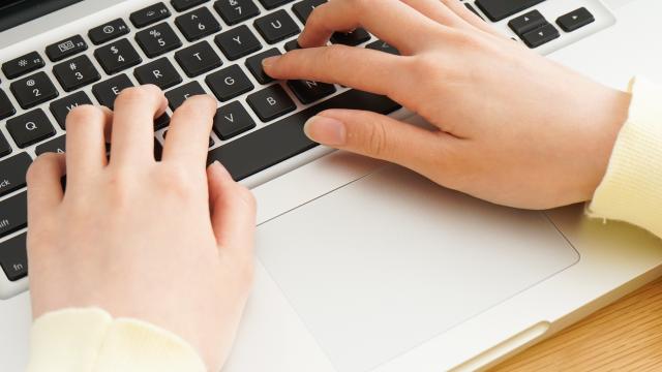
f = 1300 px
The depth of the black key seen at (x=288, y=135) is 0.561 m.
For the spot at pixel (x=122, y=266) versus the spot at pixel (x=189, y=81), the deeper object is the spot at pixel (x=189, y=81).
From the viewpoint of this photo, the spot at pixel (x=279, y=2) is 0.601 m away.
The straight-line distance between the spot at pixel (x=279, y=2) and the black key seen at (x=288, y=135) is 0.075 m.
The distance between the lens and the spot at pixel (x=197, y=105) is 0.546 m.
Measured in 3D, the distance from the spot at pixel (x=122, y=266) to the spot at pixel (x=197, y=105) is 0.087 m.
